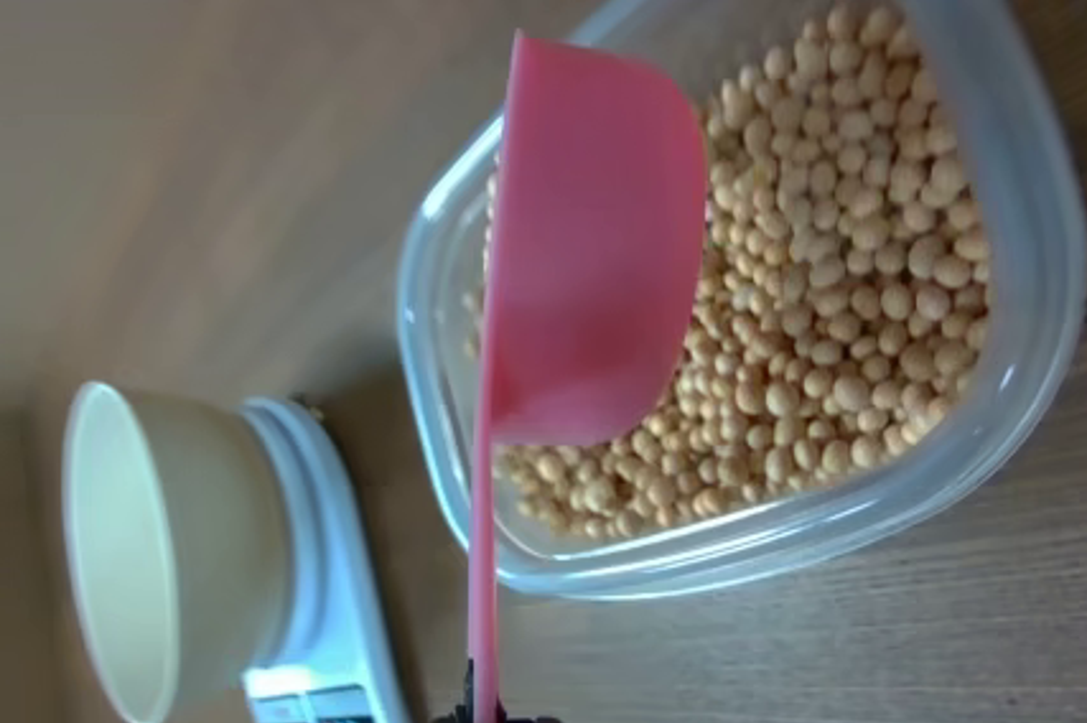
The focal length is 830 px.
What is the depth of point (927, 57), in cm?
13.2
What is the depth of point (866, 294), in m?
0.17
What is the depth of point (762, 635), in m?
0.24
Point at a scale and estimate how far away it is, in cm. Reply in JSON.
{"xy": [324, 693], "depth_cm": 41.6}
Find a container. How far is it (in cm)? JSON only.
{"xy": [999, 148], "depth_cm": 12.0}
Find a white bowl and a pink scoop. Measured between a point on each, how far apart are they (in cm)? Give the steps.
White bowl: at (171, 502), depth ≈ 33.7 cm
Pink scoop: at (602, 164), depth ≈ 11.1 cm
Difference in the image plane ≈ 16.0 cm
Depth difference = 33.7 − 11.1 = 22.6 cm
Distance = √(difference in the image plane² + depth difference²) = √(16.0² + 22.6²) = 27.7 cm
